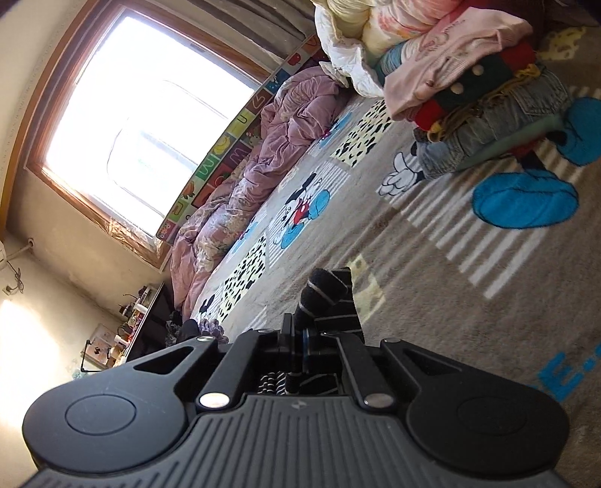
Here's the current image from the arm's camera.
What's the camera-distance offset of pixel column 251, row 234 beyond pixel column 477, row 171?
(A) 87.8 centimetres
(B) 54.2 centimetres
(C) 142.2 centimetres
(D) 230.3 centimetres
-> (A)
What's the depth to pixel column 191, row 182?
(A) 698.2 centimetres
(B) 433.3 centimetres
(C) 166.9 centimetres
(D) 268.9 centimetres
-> (C)
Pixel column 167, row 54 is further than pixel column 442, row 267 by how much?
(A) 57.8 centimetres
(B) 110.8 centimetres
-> (B)
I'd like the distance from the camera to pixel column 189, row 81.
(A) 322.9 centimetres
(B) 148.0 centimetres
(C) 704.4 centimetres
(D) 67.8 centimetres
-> (B)
